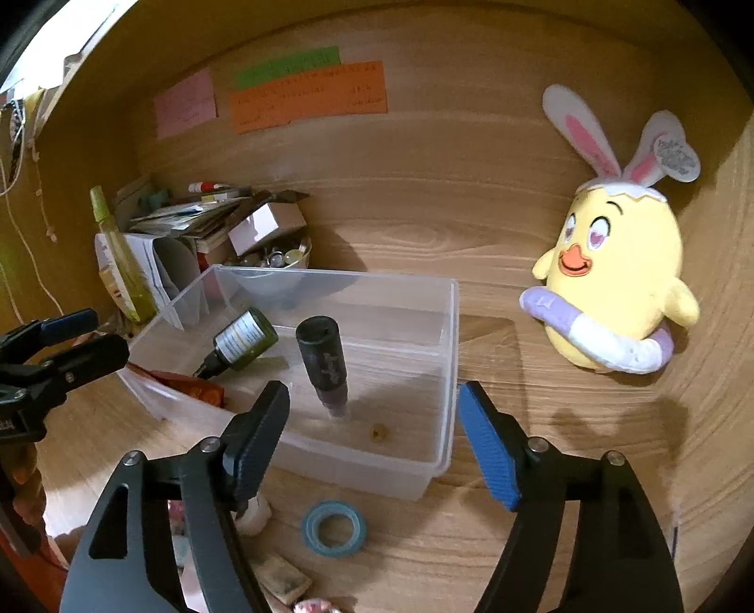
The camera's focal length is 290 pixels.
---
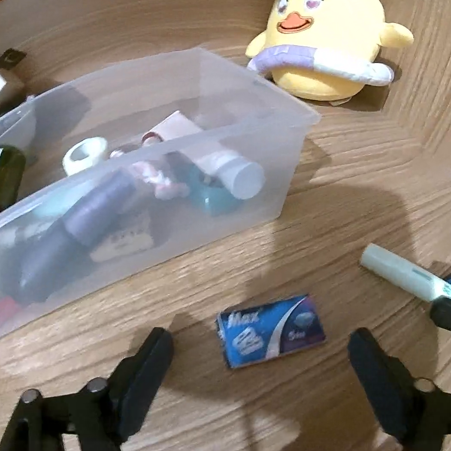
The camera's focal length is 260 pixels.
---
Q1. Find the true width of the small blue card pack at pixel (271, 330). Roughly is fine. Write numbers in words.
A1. One inch

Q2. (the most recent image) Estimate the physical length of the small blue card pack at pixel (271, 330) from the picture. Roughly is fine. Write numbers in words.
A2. Two inches

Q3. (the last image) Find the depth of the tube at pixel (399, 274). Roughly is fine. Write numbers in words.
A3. Five inches

